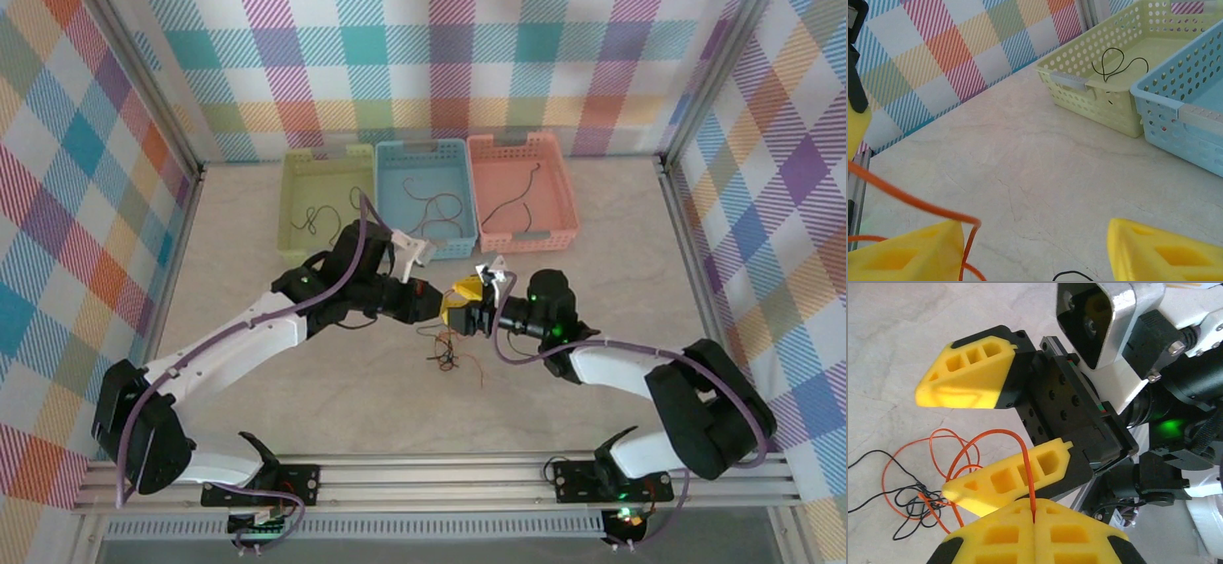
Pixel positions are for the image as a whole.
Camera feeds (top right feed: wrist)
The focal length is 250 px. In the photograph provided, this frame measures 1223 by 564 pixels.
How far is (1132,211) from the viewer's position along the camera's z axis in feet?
0.856

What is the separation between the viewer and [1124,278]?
0.079m

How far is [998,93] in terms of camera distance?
610 mm

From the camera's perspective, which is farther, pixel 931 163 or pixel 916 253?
pixel 931 163

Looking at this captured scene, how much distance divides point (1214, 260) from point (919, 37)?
678 millimetres

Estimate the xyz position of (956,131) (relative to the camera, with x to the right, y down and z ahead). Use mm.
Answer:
(-168, -19, 536)

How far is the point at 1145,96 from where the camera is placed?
0.834ft

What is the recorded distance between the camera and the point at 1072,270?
0.236 metres

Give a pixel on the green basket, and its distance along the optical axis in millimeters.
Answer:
(1085, 89), 329 millimeters

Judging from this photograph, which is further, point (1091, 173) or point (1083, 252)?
point (1091, 173)

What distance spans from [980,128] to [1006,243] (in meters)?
0.277

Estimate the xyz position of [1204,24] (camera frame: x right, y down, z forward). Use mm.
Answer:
(294, -201, 438)

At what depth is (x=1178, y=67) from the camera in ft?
0.983

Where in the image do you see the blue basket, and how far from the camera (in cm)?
(1207, 117), 20.6 cm

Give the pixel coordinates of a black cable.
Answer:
[1071,272]

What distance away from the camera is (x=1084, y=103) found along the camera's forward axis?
378mm

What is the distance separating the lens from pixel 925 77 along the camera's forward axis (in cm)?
63.6

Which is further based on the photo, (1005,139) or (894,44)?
(894,44)

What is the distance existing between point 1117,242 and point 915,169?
0.470 metres

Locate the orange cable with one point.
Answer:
[971,241]

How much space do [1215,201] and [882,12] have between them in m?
0.678
